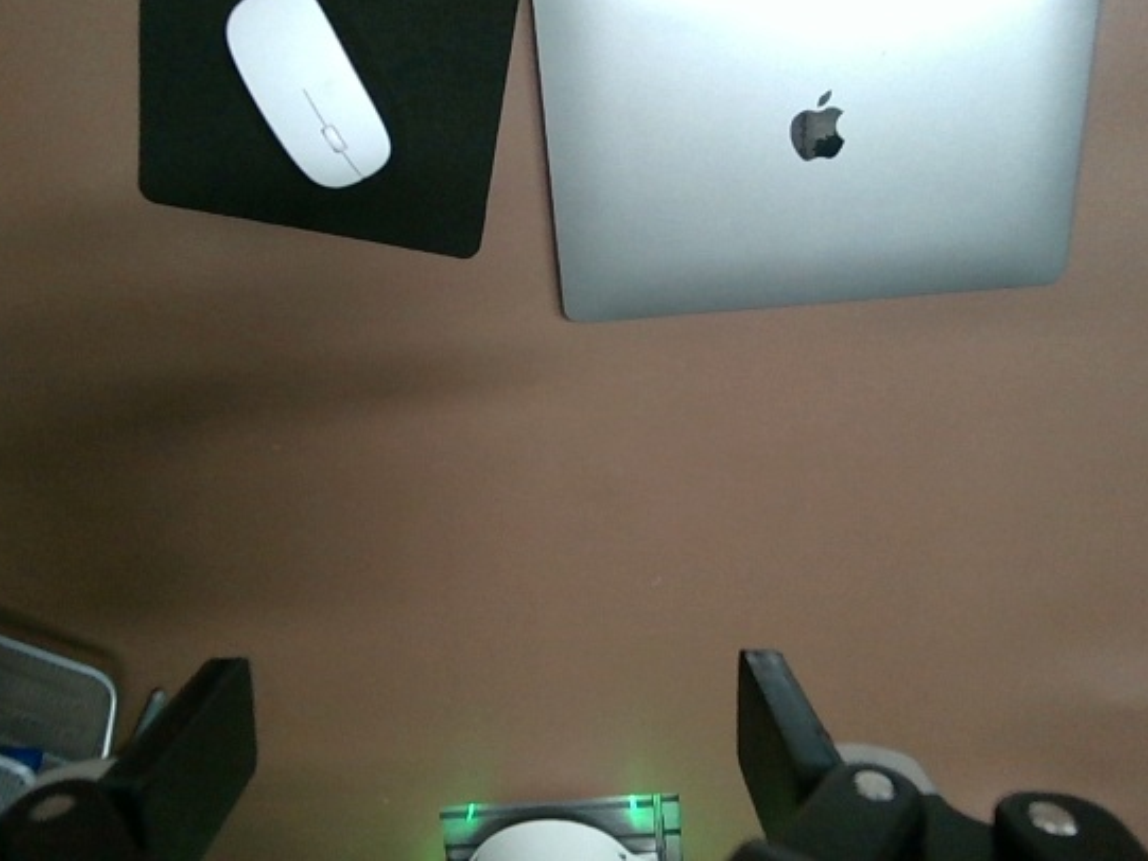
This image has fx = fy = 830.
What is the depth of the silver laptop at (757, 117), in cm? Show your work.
Real size: about 29.9 cm
Endpoints: (548, 138), (1087, 85)
Size in pixels = sqrt((1087 - 548)^2 + (138 - 85)^2) = 542 px
Distance = focal length * real size / size in pixels = 830 * 29.9 / 542 = 45.8 cm
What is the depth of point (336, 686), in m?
0.620
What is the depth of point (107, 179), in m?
0.485
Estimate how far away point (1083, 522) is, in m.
0.557
